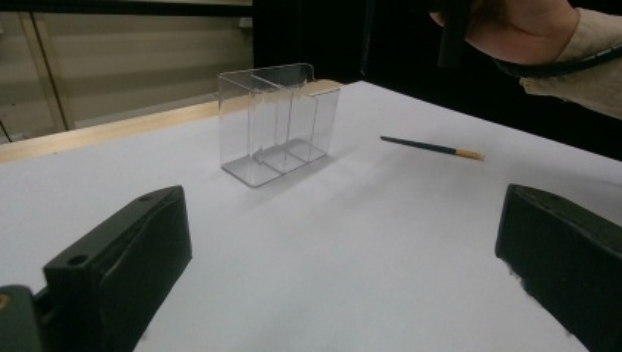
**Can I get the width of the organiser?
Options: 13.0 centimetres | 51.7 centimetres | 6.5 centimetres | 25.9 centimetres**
13.0 centimetres

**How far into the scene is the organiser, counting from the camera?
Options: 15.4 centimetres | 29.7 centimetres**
29.7 centimetres

